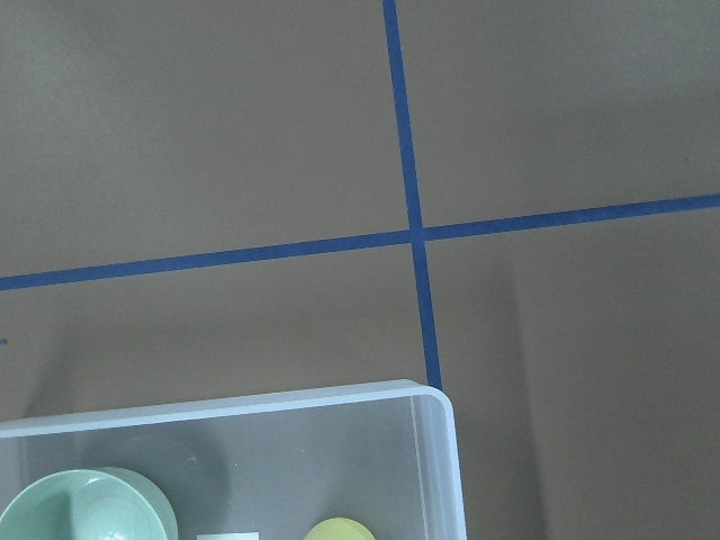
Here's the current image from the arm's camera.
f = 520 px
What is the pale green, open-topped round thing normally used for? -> Holding food or drink
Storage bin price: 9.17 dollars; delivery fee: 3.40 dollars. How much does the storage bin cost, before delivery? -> The storage bin costs 9.17 dollars.
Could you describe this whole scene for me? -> A plain greyish-brown surface is marked with blue lines that cross each other. At the bottom left is a translucent plastic bin holding a pale green round vessel, a yellowish-green round item and something flat and white that is only partly in view.
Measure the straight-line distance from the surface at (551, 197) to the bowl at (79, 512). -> It's about 418 millimetres.
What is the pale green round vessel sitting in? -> It is sitting in a translucent plastic bin.
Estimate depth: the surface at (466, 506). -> Maybe 375 millimetres.
